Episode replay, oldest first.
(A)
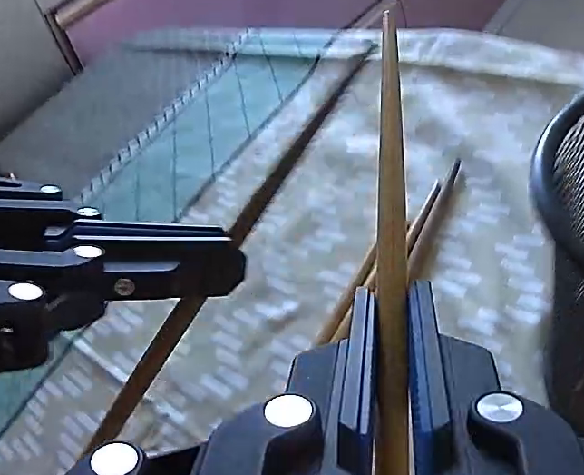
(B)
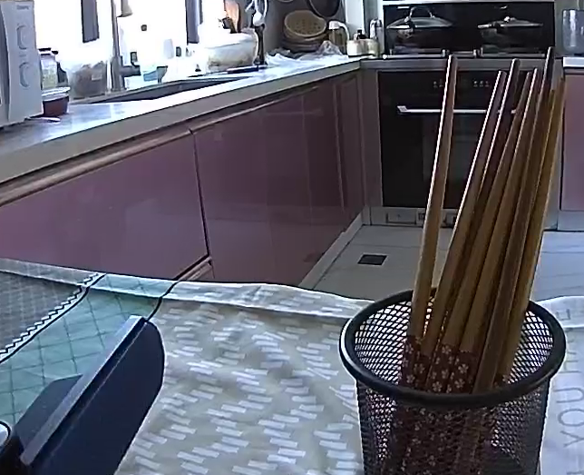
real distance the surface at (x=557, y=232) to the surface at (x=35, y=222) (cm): 216.1
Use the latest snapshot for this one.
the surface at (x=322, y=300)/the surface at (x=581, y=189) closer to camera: surface at (x=322, y=300)
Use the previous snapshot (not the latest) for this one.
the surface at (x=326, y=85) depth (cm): 34.7
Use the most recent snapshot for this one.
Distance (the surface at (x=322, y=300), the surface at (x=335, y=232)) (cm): 185.9
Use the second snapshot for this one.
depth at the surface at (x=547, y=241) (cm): 221.8
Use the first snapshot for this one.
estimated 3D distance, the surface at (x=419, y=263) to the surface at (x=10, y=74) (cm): 47.2
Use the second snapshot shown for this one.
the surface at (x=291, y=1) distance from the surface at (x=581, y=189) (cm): 172.3
